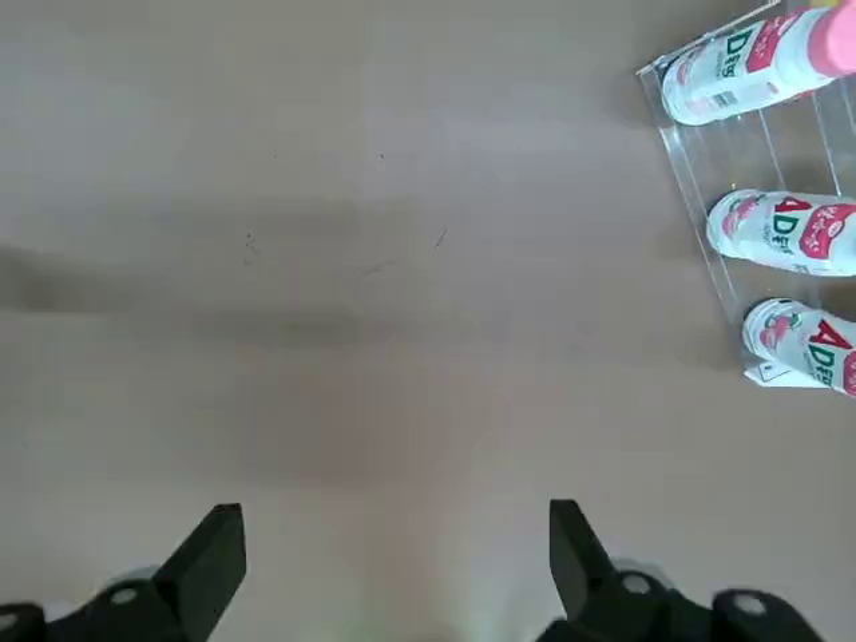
The forward offset of the pink cap at pixel x=833, y=34 from the gripper's fingertips along the gripper's pointing direction is 0.169 m.
For a straight-on approach to the pink cap at pixel x=833, y=34, shift the end effector 0.241 m to the right and 0.204 m up.
